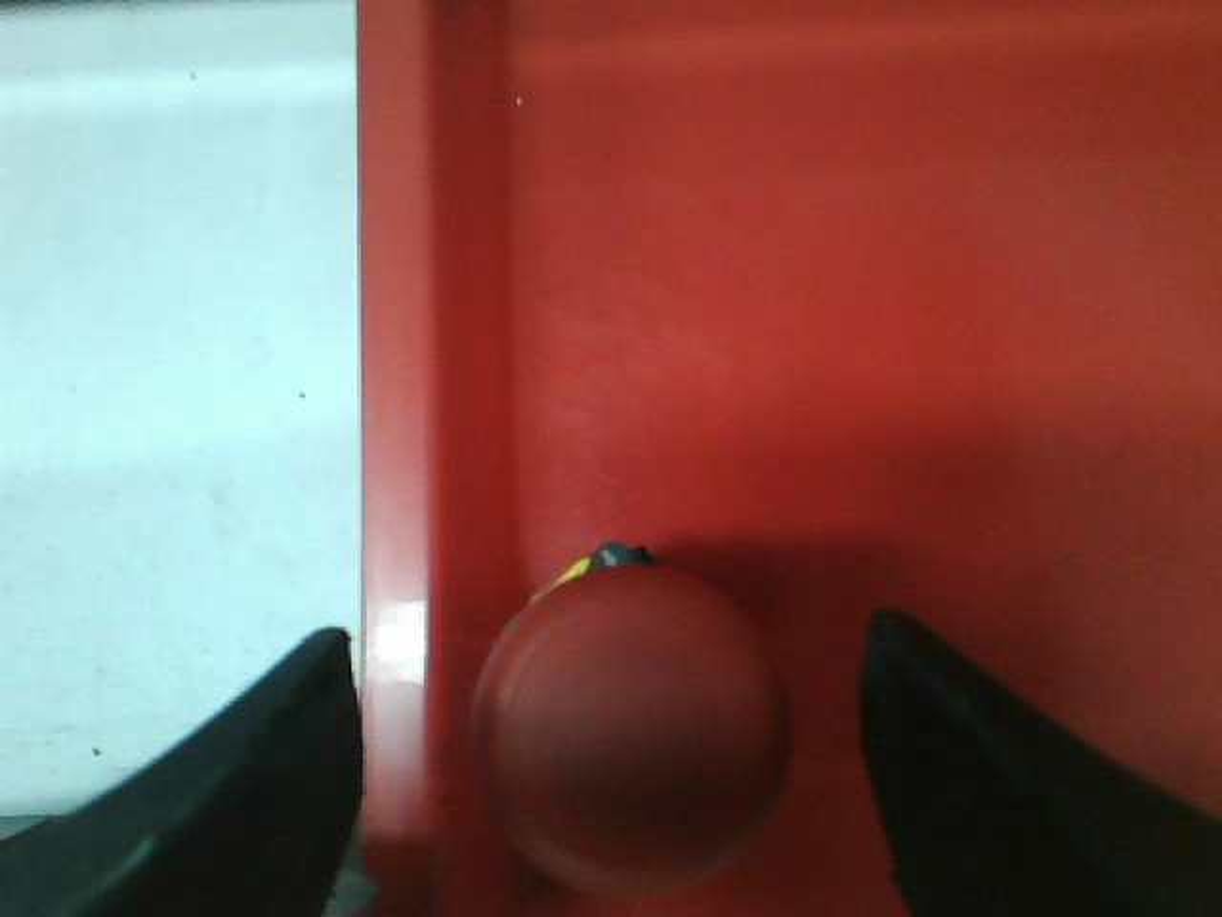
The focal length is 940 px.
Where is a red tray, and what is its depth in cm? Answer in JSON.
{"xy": [860, 344], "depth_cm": 18.9}
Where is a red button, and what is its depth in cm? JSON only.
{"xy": [631, 736], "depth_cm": 10.8}
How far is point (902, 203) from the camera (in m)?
0.191
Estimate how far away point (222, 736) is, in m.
0.087
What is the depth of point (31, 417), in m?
0.197
